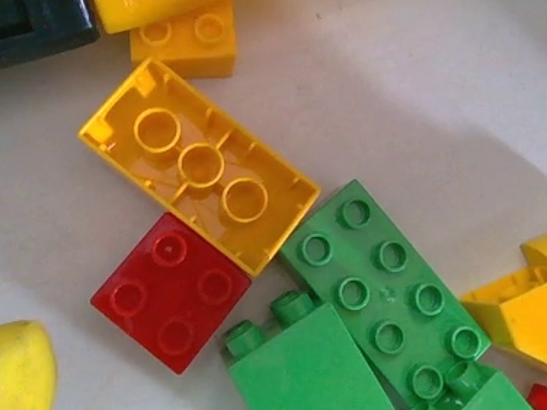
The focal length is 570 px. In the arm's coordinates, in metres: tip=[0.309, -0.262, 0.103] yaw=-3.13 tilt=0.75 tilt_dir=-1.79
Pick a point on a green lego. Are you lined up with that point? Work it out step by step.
Green lego: at (319, 406)
Spot straight below the gripper: (254, 330)
Offset right in the image ≈ 0.017 m
Offset up in the image ≈ -0.018 m
Image right, in the arm's axes = (cos(yaw), sin(yaw)) = (cos(-3.13), sin(-3.13)) = (-1.000, -0.012)
Image up, in the arm's axes = (-sin(yaw), cos(yaw)) = (0.012, -1.000)
Move = offset right · image right + offset up · image up = 0.017 · (-1.000, -0.012) + (-0.018) · (0.012, -1.000) = (-0.017, 0.018) m
Target = tip + move = (0.309, -0.262) + (-0.017, 0.018) = (0.292, -0.244) m
Distance to move = √((-0.017)² + 0.018²) = 0.025 m
Lined up (within 0.02 m)? 0.025 ≥ 0.02, so no
